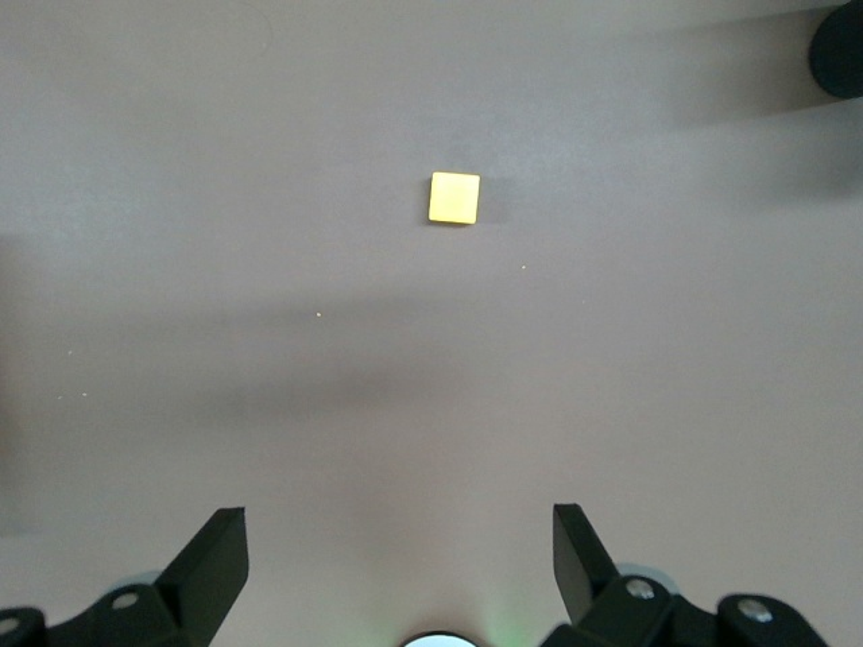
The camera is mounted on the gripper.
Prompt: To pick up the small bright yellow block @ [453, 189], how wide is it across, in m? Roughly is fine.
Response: That'd be about 0.05 m.

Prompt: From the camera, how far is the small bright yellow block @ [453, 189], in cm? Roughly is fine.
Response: It's roughly 54 cm from the lens.

